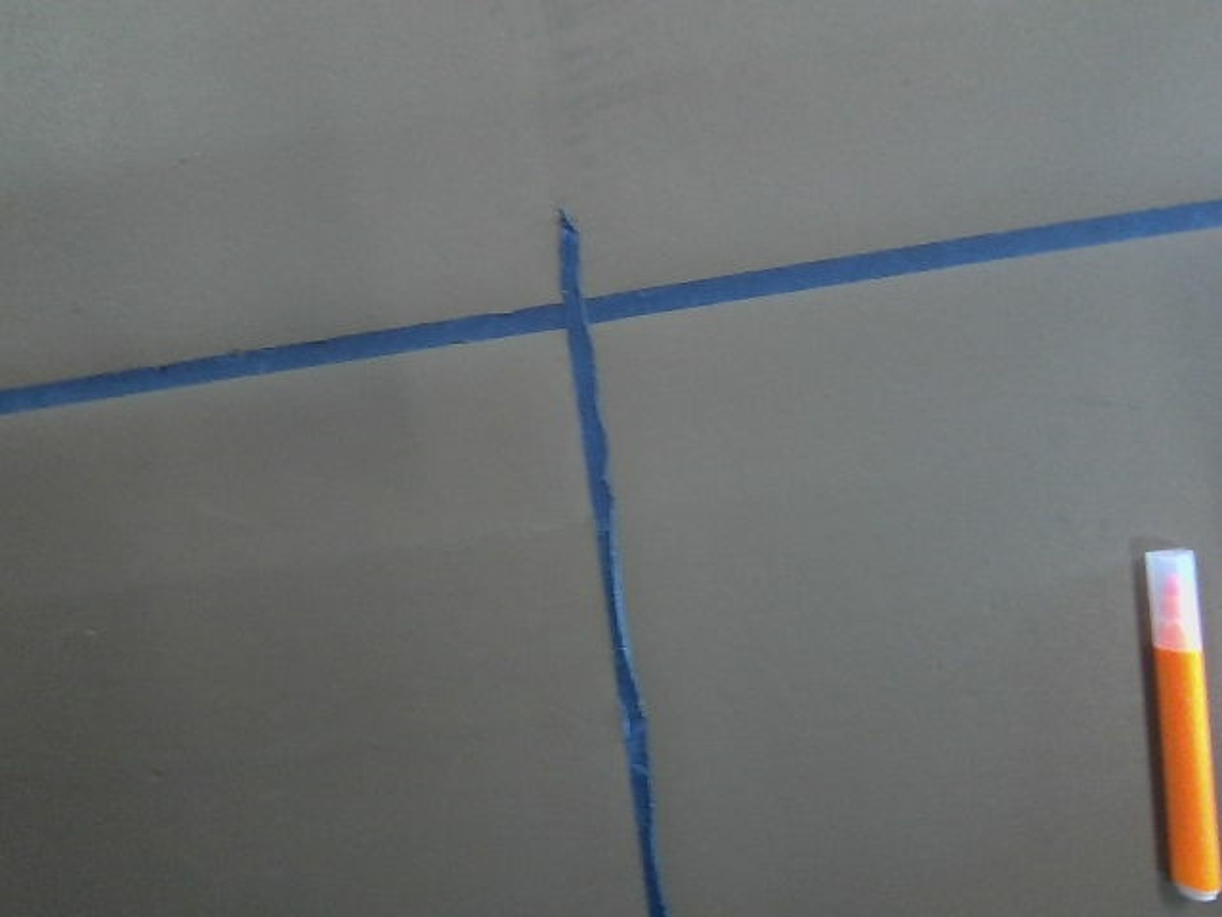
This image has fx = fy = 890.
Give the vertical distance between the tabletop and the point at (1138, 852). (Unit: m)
0.000 m

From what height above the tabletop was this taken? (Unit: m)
0.344 m

